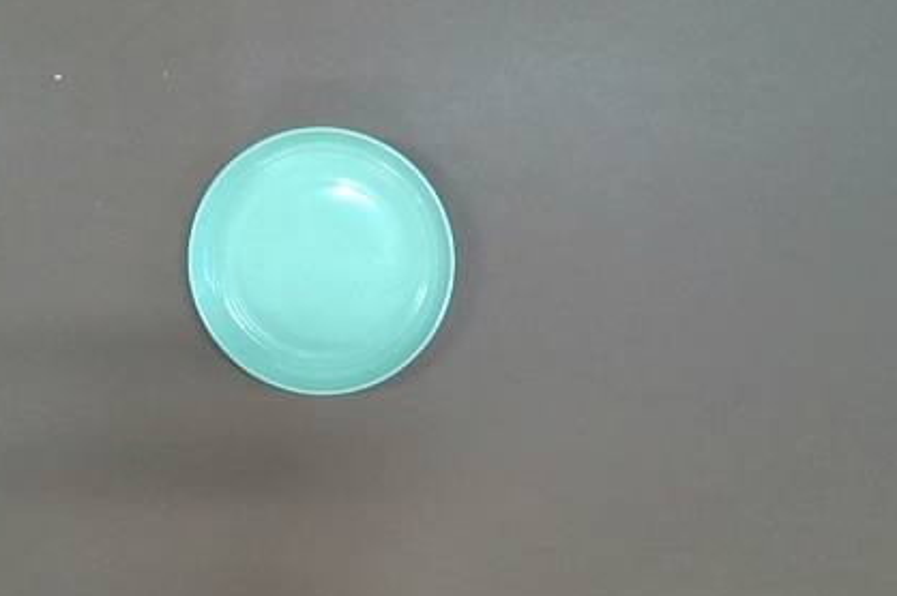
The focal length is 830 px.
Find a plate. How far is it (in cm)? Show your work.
Location: (322, 243)
Endpoints: (321, 127), (321, 393)
Apparent size = 393 - 127 = 266 px
Physical size: about 19.8 cm
Distance from the camera = focal length * physical size / apparent size = 830 * 19.8 / 266 = 61.8 cm
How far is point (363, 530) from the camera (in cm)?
68.7
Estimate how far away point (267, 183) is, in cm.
62.5
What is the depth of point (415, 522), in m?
0.683
